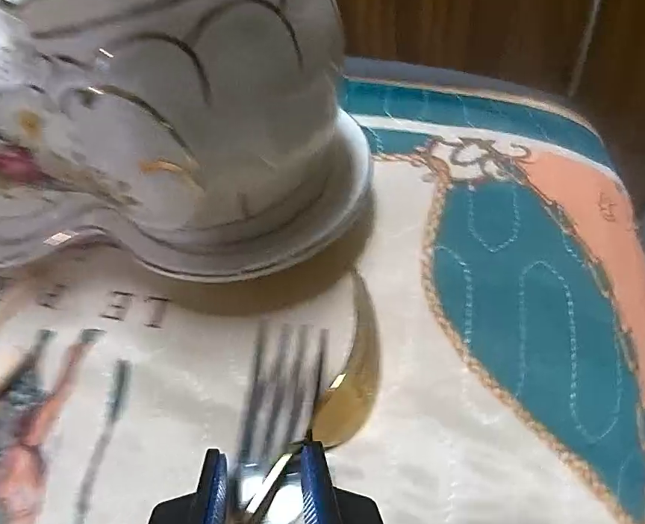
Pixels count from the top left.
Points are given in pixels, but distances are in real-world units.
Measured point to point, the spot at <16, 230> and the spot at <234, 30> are 0.124 m apart.
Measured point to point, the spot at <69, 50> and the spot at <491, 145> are 0.171 m apart.
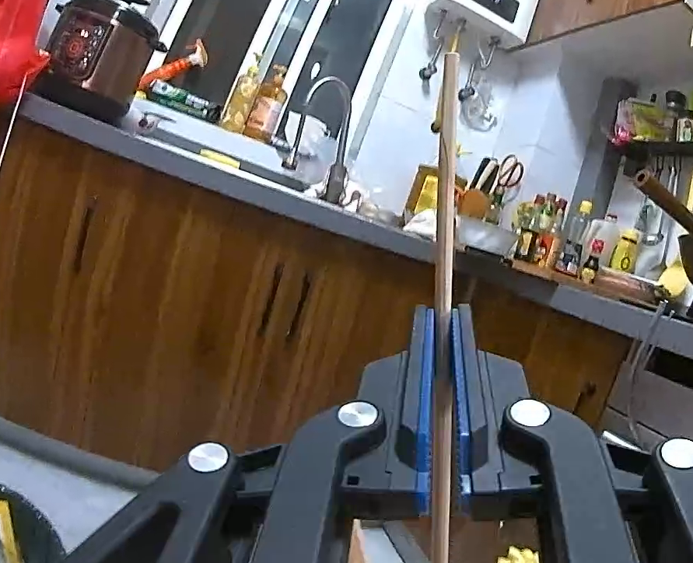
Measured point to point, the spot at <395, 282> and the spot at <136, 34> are 0.821 m apart.
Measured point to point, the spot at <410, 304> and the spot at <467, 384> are 0.969 m apart.
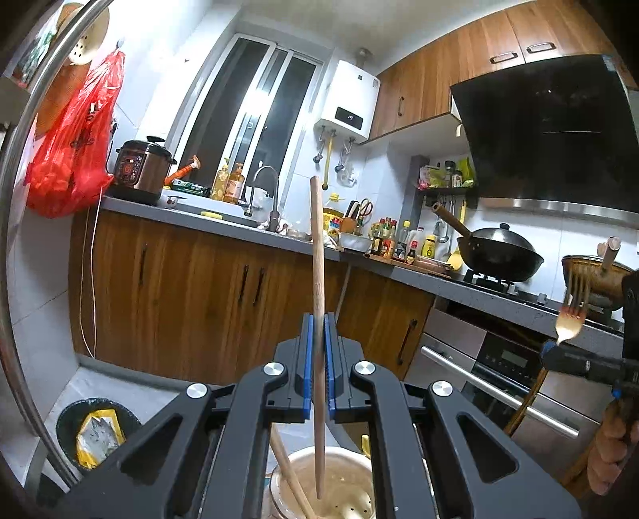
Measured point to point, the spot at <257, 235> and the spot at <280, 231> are 0.466 m apart.
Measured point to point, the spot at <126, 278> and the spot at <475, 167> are 1.583 m apart.
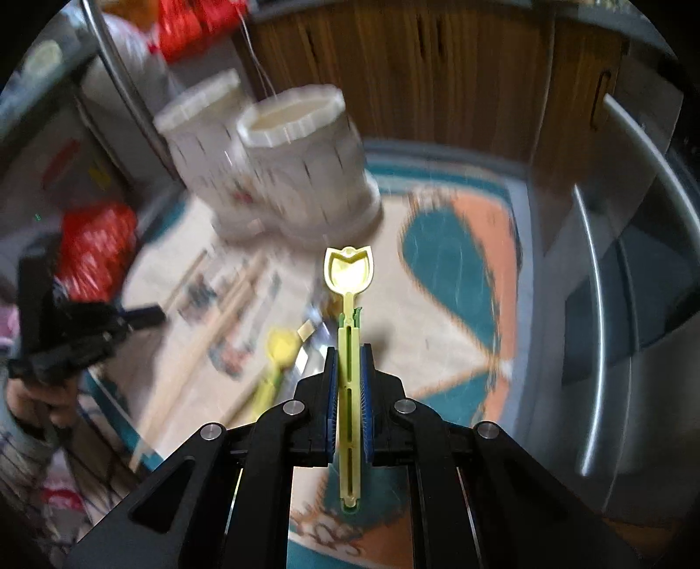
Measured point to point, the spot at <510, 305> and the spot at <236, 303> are 0.228 m apart.
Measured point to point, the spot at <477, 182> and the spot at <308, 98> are 0.192 m apart.
